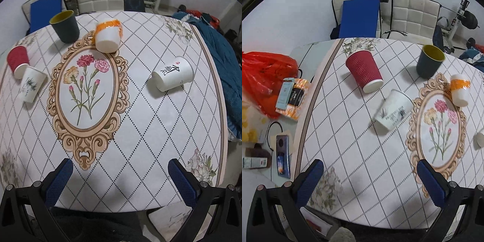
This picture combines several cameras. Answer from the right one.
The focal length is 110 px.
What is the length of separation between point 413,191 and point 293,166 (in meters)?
0.395

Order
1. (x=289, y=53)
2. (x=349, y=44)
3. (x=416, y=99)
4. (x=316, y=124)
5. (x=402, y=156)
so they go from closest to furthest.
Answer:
1. (x=402, y=156)
2. (x=416, y=99)
3. (x=316, y=124)
4. (x=349, y=44)
5. (x=289, y=53)

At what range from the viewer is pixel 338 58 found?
1.299 feet

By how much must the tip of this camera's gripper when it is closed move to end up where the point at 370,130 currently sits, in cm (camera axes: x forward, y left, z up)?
(18.6, -1.5, 1.6)

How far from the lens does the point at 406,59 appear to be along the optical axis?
0.353 meters

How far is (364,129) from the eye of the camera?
0.318m

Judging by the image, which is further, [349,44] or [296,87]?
[349,44]

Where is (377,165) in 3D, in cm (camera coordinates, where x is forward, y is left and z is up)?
(29.0, -3.8, -11.9)

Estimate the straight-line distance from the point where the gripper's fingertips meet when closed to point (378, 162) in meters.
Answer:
0.181

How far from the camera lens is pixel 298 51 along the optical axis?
1.540 ft

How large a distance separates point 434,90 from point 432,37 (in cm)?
90.7

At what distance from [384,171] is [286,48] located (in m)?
0.762

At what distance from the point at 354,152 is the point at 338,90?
199mm

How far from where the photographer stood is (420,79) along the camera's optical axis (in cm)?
32.7

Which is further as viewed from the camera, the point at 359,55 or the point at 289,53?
the point at 289,53

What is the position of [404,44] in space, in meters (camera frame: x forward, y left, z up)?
(0.368, -0.165, 0.317)

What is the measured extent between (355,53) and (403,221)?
52.3 centimetres

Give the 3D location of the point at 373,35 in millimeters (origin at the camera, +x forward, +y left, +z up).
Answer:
(704, -70, 666)

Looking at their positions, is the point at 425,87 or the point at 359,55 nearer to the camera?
the point at 359,55

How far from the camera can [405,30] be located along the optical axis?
76.0 cm

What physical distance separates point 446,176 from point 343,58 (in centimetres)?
54.3

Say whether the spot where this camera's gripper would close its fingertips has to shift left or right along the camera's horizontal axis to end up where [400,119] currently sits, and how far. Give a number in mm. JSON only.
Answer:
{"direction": "right", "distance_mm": 83}

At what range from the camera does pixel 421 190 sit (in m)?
0.251

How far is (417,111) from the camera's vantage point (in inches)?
12.06

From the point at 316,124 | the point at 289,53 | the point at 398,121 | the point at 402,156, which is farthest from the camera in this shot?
the point at 289,53

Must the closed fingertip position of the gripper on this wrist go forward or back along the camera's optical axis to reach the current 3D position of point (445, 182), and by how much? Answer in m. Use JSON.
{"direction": "back", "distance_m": 0.063}

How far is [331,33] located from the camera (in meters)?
0.792
